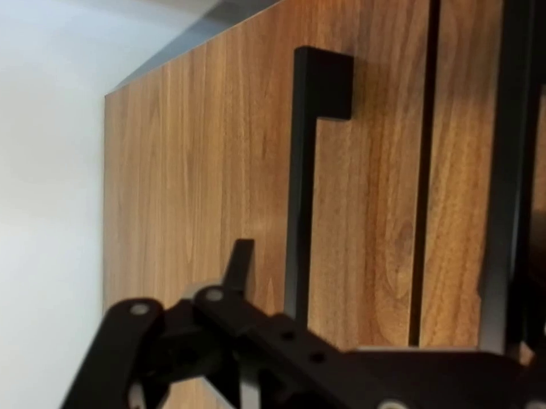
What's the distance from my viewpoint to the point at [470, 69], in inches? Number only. 7
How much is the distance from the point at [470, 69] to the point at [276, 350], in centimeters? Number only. 14
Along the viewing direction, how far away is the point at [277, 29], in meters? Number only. 0.27
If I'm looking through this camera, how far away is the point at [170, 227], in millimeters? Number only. 438
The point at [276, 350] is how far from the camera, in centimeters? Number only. 9
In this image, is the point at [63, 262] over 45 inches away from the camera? no
